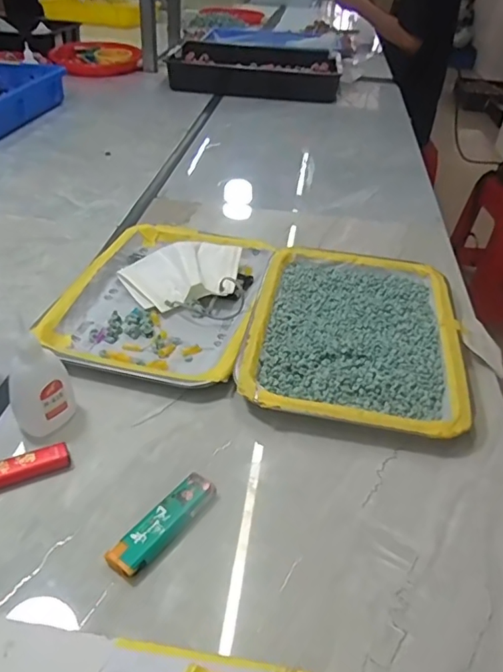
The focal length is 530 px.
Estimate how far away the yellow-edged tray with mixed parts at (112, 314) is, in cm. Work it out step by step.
Edges: (35, 324), (235, 365)
Physical span ≈ 20.4 cm
Span in pixels = √((235 − 35)² + (365 − 324)²) = 204 px
Distance = focal length × physical span / span in pixels = 530 × 20.4 / 204 = 53.0 cm
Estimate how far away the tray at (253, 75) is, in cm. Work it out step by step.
Edges: (166, 64), (340, 78)
Physical span ≈ 41.7 cm
Span in pixels = √((340 − 166)² + (78 − 64)²) = 175 px
Distance = focal length × physical span / span in pixels = 530 × 41.7 / 175 = 126.3 cm
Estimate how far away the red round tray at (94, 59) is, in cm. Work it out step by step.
Edges: (48, 59), (142, 59)
Physical span ≈ 23.6 cm
Span in pixels = 142 − 48 = 94 px
Distance = focal length × physical span / span in pixels = 530 × 23.6 / 94 = 133.1 cm
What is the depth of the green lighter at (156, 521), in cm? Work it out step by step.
Edges: (115, 570), (208, 481)
Physical span ≈ 8.2 cm
Span in pixels = √((208 − 115)² + (570 − 481)²) = 129 px
Distance = focal length × physical span / span in pixels = 530 × 8.2 / 129 = 33.7 cm
